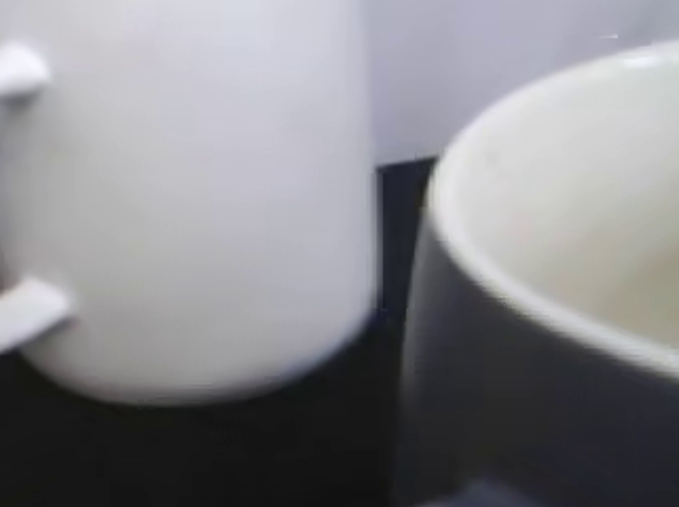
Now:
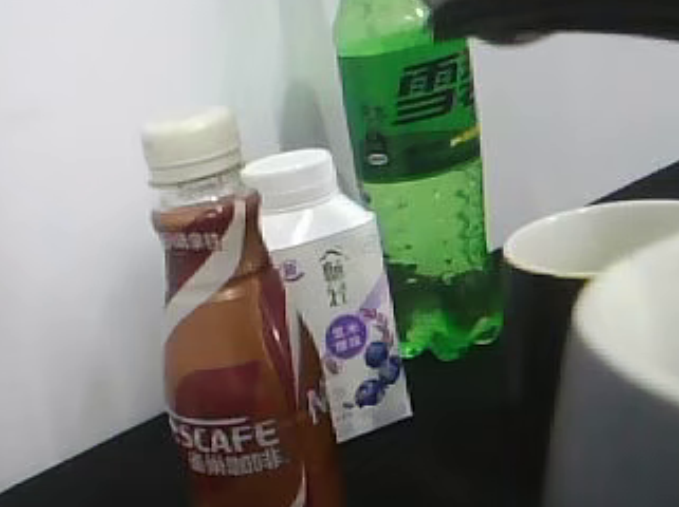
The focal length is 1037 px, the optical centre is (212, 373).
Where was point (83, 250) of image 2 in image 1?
out of view
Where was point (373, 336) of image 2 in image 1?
out of view
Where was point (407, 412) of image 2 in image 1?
out of view
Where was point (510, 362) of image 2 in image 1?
out of view
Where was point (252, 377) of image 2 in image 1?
out of view
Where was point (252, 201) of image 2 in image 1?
out of view
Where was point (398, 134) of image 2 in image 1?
out of view
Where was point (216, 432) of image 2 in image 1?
out of view
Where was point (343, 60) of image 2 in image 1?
out of view
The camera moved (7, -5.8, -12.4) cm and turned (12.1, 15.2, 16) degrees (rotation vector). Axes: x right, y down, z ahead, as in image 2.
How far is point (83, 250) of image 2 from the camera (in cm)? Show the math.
Match in image 1: out of view, so can't triangulate
Estimated depth: about 47.5 cm
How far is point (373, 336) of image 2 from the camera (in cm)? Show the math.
Match in image 1: out of view, so can't triangulate
Estimated depth: about 43.5 cm
